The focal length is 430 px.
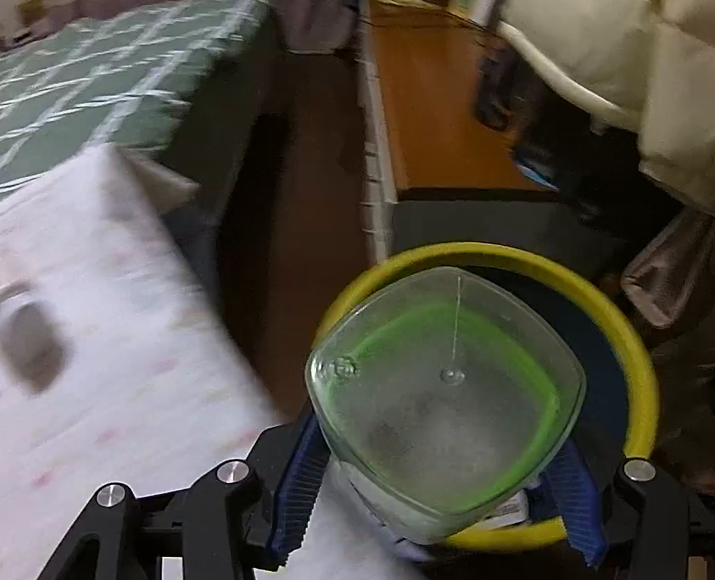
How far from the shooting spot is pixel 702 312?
318 mm

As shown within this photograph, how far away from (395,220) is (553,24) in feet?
1.177

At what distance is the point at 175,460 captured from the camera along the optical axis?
0.176 m

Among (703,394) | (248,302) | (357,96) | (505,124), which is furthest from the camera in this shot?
(357,96)

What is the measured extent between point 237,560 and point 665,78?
34.7cm

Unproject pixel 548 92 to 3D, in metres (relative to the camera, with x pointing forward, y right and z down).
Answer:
(0.525, 0.263, -0.285)

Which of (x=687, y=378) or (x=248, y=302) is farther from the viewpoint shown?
(x=248, y=302)

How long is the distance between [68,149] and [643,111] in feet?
2.981

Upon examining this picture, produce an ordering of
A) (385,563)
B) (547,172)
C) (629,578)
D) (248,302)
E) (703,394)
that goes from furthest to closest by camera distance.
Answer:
1. (248,302)
2. (547,172)
3. (703,394)
4. (385,563)
5. (629,578)

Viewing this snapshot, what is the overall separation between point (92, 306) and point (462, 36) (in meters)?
1.296

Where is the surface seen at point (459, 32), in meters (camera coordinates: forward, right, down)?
(1.183, 0.301, -0.834)

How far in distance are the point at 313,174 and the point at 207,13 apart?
2.629ft

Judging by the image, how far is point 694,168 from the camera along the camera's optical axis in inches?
9.22

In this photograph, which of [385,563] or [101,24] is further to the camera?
[101,24]

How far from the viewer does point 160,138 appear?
0.740 meters

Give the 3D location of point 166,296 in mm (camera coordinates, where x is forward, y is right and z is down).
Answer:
(236, -113, 4)

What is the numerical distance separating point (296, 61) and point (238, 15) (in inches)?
51.29

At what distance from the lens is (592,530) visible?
5.9cm

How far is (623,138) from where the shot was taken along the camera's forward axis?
339 millimetres

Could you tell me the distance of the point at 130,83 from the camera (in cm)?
85.9

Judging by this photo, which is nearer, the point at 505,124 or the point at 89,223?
the point at 89,223

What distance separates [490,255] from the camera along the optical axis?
13.12 inches

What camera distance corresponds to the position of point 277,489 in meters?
0.077
